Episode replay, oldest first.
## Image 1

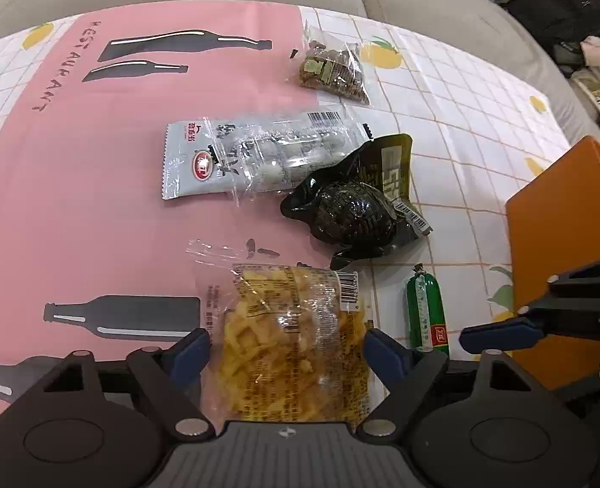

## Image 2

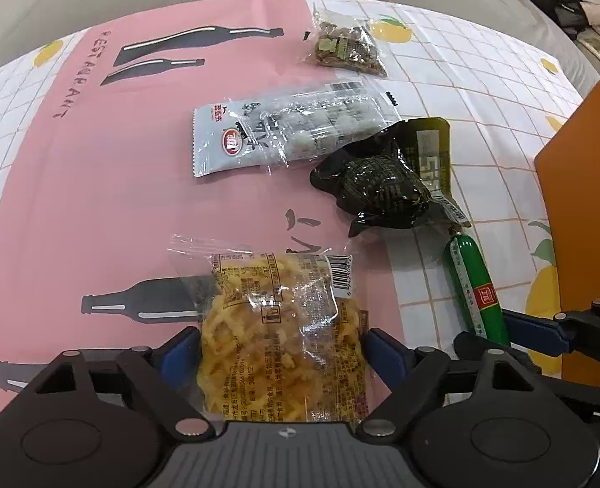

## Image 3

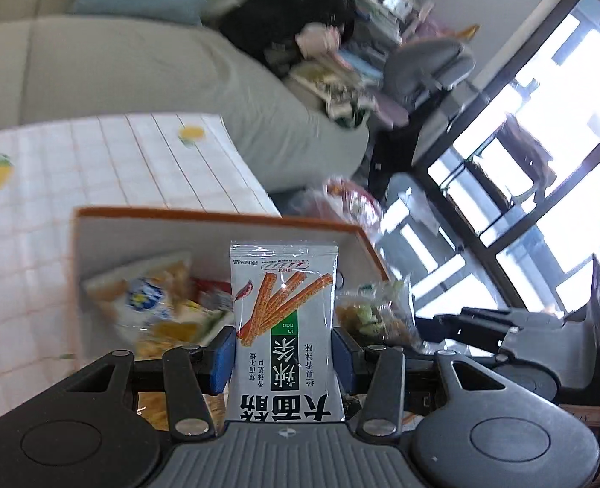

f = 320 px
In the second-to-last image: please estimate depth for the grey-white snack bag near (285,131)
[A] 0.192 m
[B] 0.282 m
[A]
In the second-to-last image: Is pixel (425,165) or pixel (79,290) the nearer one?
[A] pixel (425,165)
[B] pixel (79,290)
[B]
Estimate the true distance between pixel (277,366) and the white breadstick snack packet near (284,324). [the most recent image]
0.021 m
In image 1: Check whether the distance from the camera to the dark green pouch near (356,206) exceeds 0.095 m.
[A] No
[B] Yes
[B]
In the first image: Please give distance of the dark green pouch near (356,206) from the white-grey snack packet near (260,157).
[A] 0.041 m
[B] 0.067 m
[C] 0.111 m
[B]
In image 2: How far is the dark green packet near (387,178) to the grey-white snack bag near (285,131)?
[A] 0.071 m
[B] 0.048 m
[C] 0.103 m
[A]
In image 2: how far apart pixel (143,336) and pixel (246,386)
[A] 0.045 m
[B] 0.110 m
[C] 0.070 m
[C]
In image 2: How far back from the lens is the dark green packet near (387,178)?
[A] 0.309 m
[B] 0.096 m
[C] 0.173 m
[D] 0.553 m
[C]
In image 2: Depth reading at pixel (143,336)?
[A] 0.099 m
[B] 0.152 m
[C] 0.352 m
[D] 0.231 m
[B]
